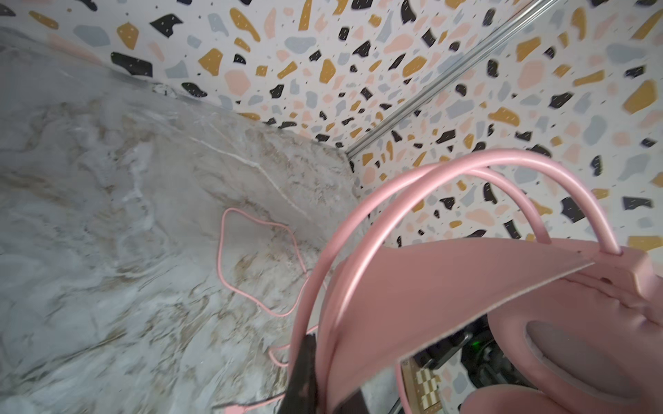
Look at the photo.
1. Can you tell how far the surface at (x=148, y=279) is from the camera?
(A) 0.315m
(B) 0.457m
A
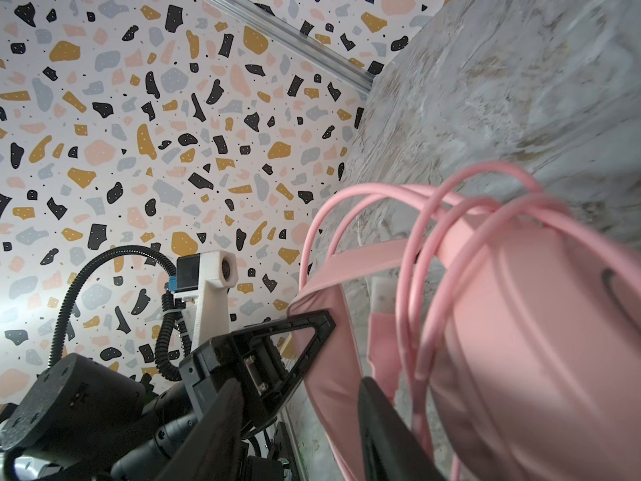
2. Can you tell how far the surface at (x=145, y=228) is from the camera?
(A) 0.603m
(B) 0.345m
A
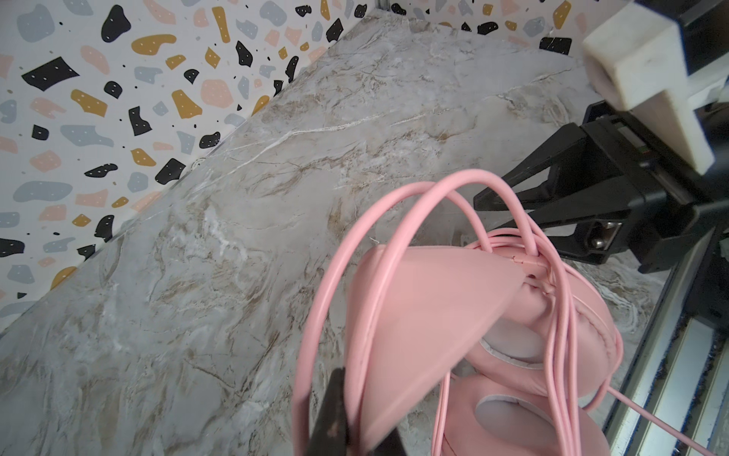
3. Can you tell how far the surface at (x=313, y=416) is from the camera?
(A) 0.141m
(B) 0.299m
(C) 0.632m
B
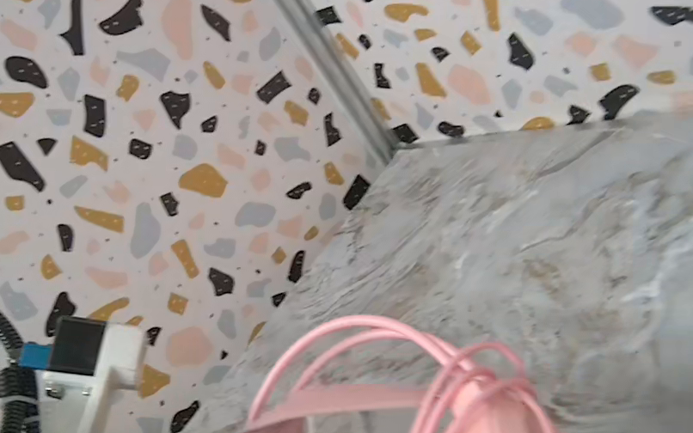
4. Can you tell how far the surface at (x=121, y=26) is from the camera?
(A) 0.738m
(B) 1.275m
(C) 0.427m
A
